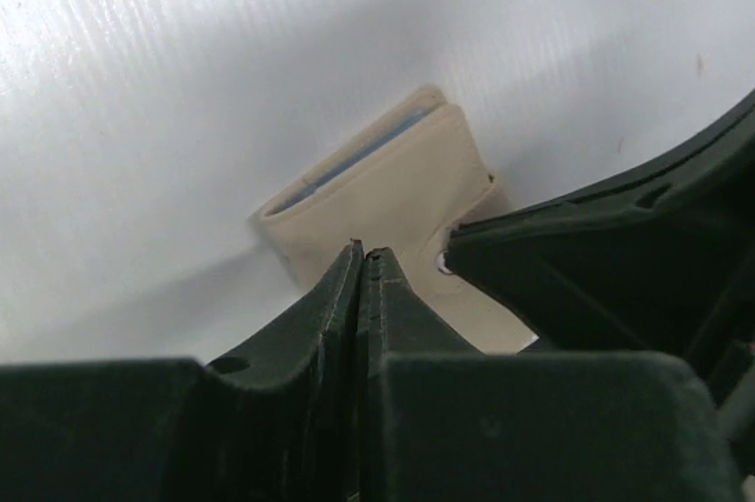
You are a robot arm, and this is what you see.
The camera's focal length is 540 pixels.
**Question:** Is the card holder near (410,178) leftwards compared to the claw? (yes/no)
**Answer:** No.

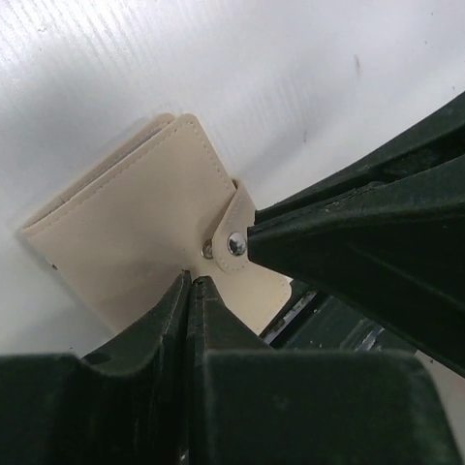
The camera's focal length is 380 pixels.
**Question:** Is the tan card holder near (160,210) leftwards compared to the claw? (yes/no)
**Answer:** Yes.

